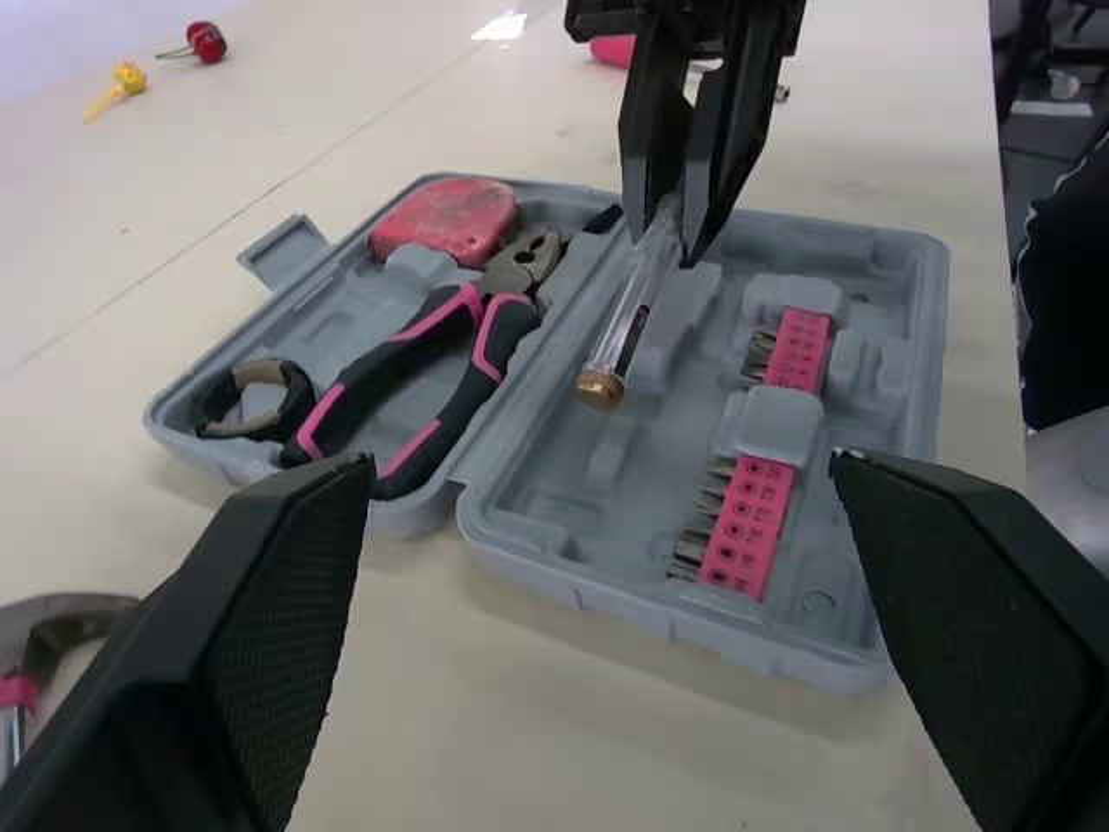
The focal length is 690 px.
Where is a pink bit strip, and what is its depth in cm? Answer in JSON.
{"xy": [763, 503], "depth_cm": 18.3}
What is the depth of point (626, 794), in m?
0.154
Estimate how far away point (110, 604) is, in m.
0.200
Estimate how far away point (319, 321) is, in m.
0.284
